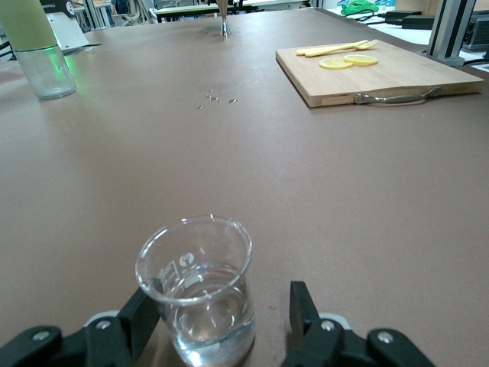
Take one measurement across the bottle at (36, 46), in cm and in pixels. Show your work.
Real size ~ 7.0 cm
Opposite edges: (15, 55), (55, 38)
Size in the image = sqrt((55 - 15)**2 + (55 - 38)**2) = 43 px
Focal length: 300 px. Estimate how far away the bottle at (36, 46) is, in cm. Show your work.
Distance from the camera = focal length * real size / size in the image = 300 * 7.0 / 43 = 48.8 cm
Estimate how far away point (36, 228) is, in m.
0.235
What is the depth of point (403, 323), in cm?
14.9
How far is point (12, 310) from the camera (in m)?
0.175
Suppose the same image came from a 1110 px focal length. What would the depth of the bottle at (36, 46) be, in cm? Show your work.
Distance from the camera = focal length * real size / size in the image = 1110 * 7.0 / 43 = 180.7 cm
